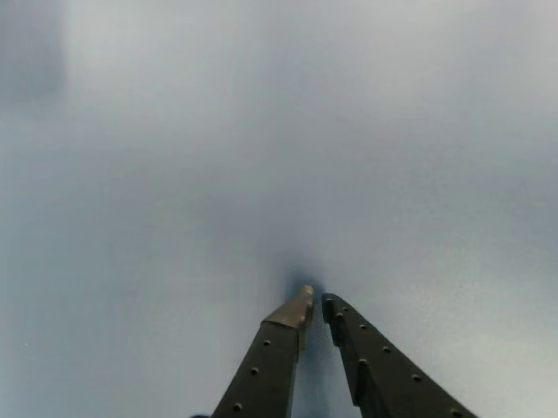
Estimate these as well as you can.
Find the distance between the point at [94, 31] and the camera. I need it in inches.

5.6 inches

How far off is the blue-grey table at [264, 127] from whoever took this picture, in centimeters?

13.2 centimeters

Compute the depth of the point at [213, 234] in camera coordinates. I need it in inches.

5.0 inches

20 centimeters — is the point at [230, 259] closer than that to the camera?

yes

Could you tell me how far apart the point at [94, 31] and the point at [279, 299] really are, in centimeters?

17.4 centimeters

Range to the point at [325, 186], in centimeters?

12.7 centimeters

